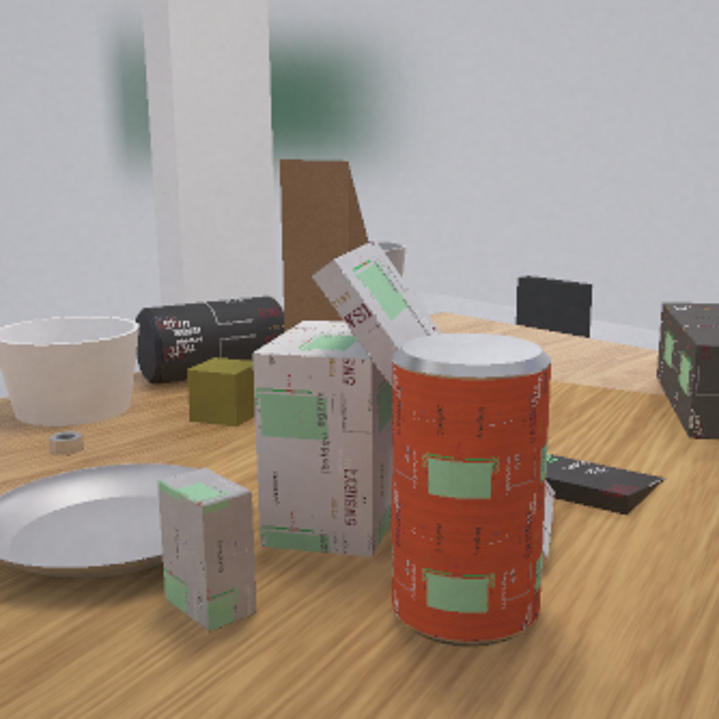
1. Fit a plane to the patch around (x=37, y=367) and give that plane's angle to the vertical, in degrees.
10
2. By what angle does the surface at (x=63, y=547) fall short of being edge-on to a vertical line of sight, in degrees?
90
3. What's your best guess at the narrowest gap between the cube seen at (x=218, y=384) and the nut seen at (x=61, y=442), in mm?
86
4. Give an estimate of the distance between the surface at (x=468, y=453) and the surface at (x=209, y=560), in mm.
121
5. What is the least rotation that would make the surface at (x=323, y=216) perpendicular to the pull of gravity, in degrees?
90
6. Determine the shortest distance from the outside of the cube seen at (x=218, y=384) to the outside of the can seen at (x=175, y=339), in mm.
62
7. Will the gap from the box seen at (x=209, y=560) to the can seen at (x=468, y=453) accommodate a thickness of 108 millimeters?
No
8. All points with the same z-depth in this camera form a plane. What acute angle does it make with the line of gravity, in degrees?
14
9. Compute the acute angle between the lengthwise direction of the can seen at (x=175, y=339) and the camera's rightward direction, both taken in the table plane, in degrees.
30
